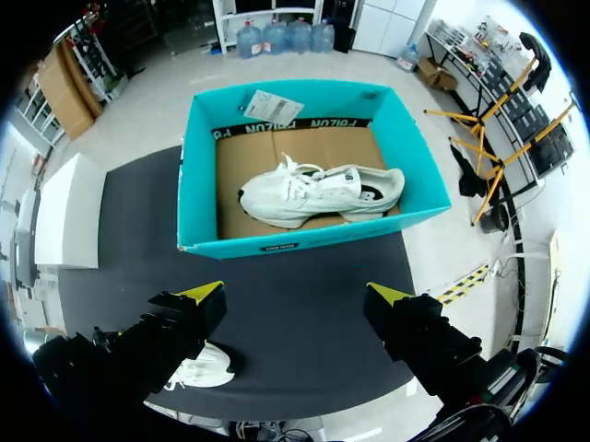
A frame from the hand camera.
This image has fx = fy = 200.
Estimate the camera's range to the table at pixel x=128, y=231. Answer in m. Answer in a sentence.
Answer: Seen from the camera, the table at pixel x=128, y=231 lies at a depth of 0.352 meters.
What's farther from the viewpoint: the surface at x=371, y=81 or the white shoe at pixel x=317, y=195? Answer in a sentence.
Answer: Out of the surface at x=371, y=81 and the white shoe at pixel x=317, y=195, the one further from the camera is the surface at x=371, y=81.
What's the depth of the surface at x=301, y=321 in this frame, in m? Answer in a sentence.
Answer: The surface at x=301, y=321 appears at a camera distance of 0.329 meters.
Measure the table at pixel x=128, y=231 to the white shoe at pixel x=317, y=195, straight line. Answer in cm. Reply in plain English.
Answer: Straight-line distance, the table at pixel x=128, y=231 to the white shoe at pixel x=317, y=195: 45.8 centimeters.
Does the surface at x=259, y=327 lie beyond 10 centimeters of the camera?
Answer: yes
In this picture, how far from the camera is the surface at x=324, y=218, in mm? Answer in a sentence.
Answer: Along the camera's viewing axis, the surface at x=324, y=218 is 381 millimeters out.
